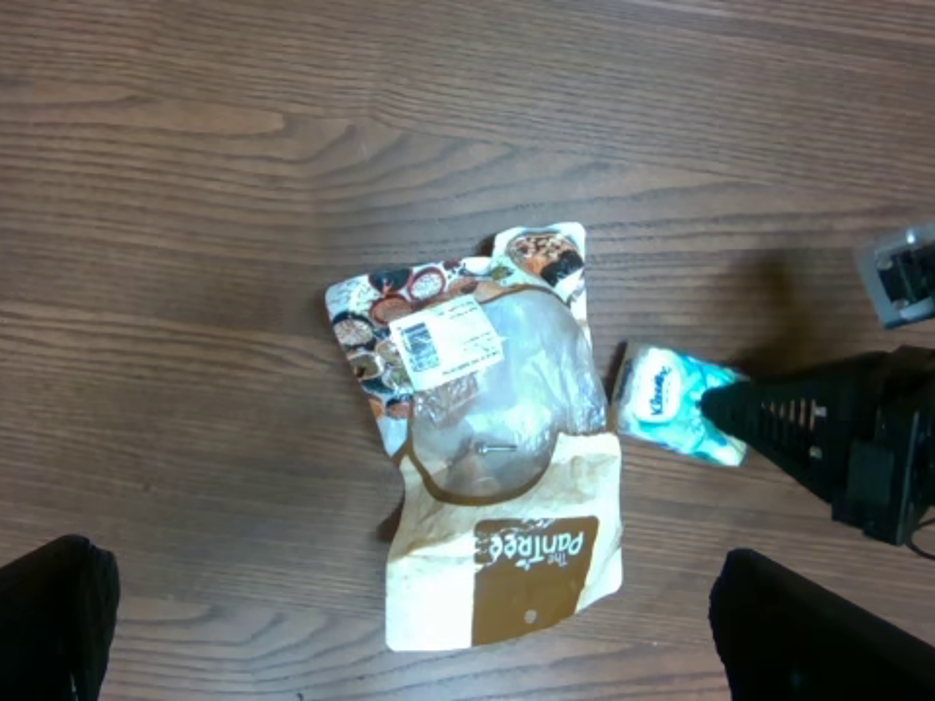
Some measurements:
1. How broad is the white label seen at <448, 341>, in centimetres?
That'd be about 4.7 centimetres.
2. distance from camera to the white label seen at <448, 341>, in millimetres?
317 millimetres or so.
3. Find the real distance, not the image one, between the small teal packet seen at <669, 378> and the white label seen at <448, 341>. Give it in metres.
It's about 0.120 metres.
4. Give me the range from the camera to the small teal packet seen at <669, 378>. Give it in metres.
0.333 metres, roughly.
